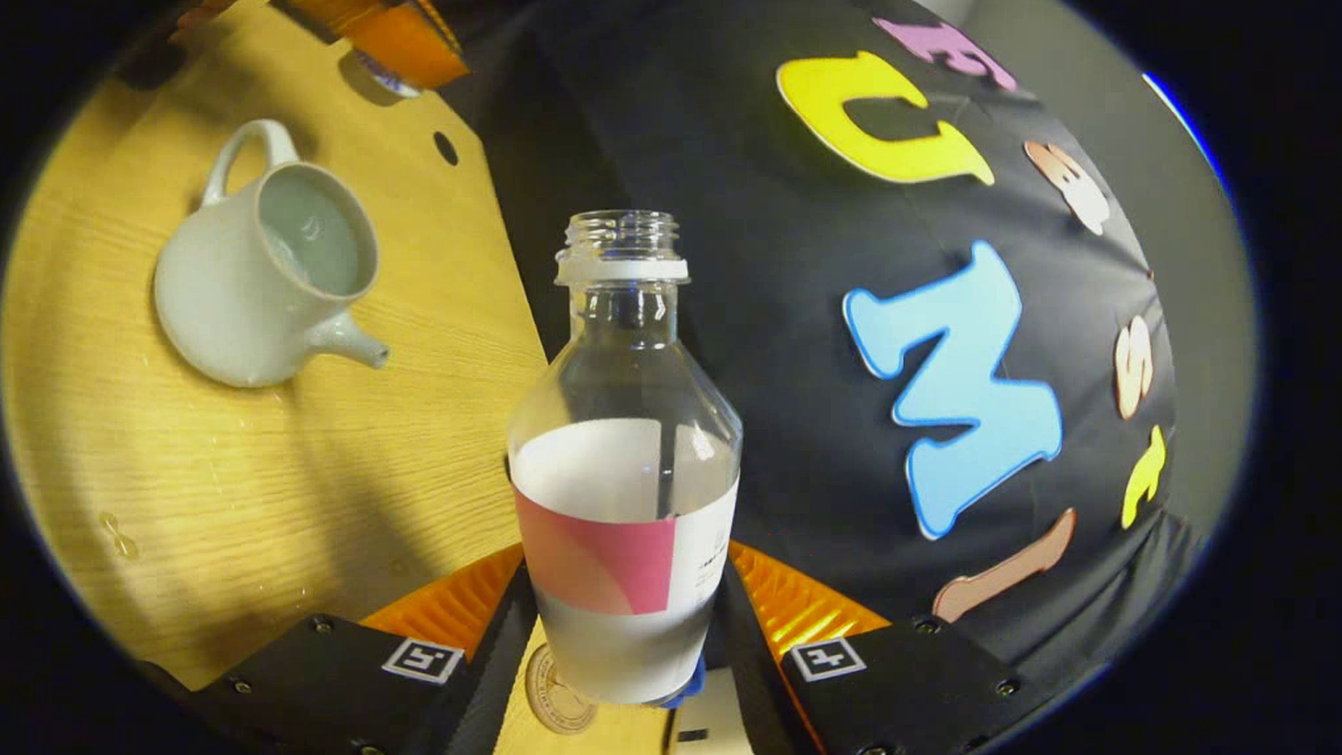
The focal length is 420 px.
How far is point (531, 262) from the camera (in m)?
0.502
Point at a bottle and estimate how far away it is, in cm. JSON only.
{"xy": [623, 423], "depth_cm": 7.9}
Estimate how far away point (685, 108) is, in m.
0.456
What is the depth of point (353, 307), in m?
0.215
